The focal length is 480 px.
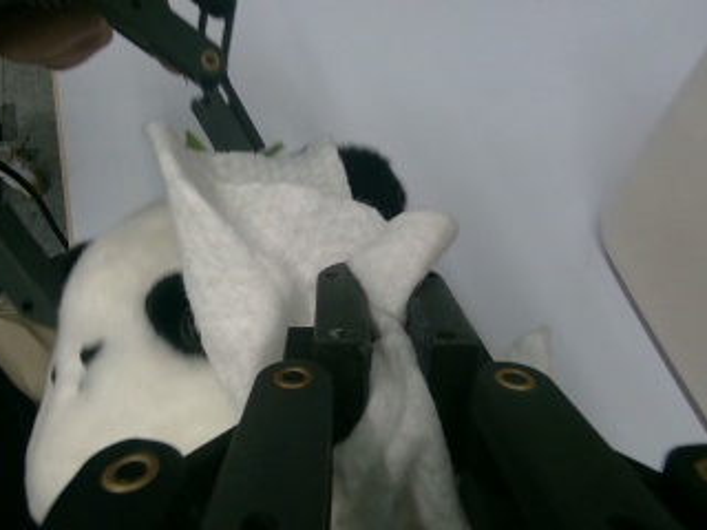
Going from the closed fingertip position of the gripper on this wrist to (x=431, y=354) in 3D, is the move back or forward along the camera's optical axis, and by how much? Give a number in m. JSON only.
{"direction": "back", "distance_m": 0.034}

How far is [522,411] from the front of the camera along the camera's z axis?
0.208 ft

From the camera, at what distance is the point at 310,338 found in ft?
0.29

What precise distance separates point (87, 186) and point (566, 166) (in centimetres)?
30.1

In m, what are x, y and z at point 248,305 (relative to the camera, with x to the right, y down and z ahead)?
(-0.020, 0.008, 0.089)

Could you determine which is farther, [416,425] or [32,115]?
[32,115]

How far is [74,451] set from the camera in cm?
10.4

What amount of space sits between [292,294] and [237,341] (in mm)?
18

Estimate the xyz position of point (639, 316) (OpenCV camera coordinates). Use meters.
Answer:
(0.142, 0.026, 0.246)

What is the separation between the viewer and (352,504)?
0.07 m

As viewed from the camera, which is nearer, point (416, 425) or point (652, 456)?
point (416, 425)

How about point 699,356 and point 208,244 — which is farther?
point 699,356

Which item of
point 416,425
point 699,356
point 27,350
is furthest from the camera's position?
point 27,350

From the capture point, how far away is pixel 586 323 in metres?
0.25

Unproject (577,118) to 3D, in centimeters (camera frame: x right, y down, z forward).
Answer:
(13.7, -9.0, 30.2)

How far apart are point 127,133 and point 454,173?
22.3cm

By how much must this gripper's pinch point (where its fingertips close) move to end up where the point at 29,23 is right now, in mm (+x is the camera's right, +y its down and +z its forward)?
(-101, -80, 27)

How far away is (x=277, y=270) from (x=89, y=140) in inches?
11.58

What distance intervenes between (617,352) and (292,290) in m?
0.20

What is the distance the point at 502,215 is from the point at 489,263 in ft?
0.10

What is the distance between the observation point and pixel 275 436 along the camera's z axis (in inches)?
2.26

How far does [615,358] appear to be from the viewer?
0.781 feet

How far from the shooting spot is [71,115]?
0.34 meters

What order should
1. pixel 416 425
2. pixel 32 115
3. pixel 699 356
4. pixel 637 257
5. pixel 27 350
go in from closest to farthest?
pixel 416 425, pixel 699 356, pixel 637 257, pixel 27 350, pixel 32 115

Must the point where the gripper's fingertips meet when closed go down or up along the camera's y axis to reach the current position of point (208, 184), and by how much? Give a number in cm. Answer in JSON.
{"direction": "up", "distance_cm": 2.4}

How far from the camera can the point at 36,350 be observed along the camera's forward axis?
354 mm

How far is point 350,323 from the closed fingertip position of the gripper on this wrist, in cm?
3.2
